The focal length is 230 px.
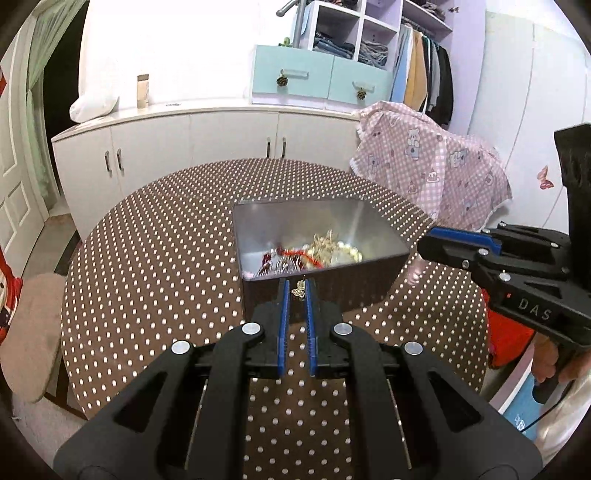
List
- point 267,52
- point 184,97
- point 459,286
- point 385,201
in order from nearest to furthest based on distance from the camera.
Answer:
point 459,286 < point 385,201 < point 267,52 < point 184,97

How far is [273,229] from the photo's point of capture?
23.4 centimetres

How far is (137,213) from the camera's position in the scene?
0.273 meters

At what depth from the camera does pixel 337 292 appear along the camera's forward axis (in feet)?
0.566

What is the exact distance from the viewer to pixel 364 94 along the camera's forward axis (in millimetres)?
986

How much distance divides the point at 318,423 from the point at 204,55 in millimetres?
1481

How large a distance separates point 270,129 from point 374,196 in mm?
669

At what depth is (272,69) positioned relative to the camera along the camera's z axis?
2.688 ft

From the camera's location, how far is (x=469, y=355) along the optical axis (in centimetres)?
15.6

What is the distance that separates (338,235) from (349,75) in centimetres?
102.6

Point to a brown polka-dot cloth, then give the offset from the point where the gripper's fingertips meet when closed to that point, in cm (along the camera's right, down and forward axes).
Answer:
(148,259), offset (-16.5, 0.0, 8.3)

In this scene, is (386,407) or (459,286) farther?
(459,286)

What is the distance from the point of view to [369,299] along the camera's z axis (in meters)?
0.200

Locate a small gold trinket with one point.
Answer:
(298, 292)

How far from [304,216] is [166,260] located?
0.158m

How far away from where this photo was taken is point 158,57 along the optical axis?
83.8 centimetres

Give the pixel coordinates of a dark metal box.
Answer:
(381, 222)

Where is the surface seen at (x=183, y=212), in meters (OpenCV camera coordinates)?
(-0.159, -0.023, 0.294)

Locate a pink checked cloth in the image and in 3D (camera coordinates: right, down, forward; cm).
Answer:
(436,174), at (50.3, -19.5, 69.6)

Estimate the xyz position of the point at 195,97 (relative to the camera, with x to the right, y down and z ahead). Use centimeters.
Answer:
(-59.0, -76.3, 107.6)

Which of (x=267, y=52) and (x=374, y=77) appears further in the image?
(x=374, y=77)
